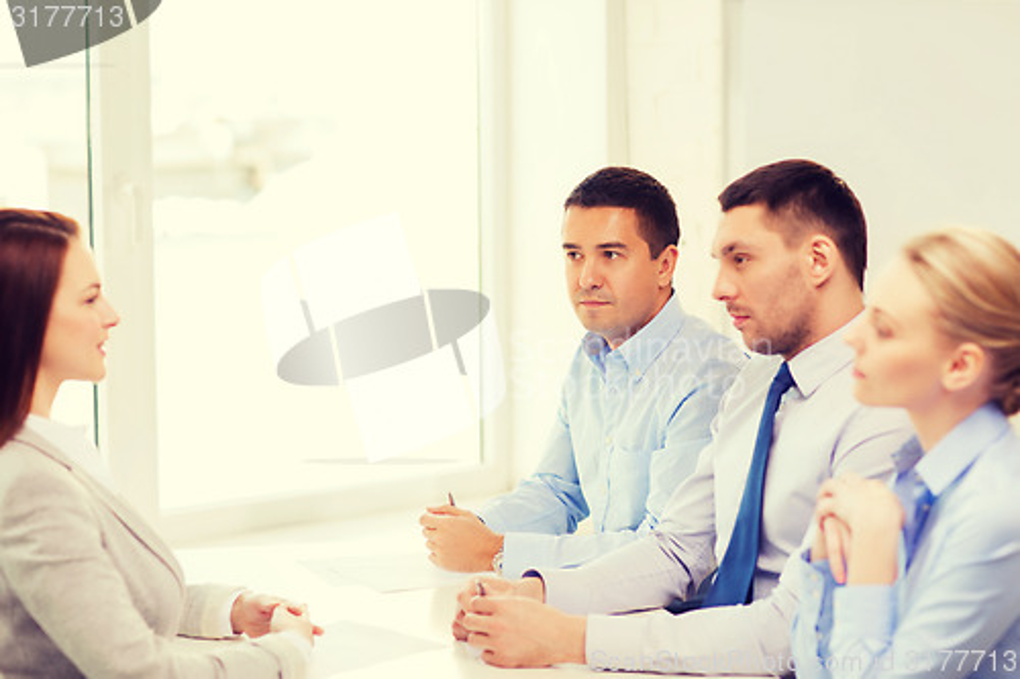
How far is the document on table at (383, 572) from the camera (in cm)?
276.0
